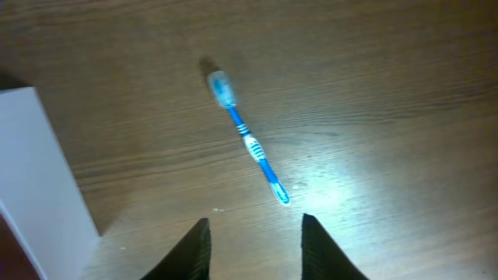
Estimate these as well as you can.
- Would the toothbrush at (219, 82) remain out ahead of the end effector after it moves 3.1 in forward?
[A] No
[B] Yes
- B
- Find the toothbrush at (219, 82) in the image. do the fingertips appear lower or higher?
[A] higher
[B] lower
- B
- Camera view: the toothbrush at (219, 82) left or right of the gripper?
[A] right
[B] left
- B
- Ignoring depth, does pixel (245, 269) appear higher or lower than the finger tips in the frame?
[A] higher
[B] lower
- B
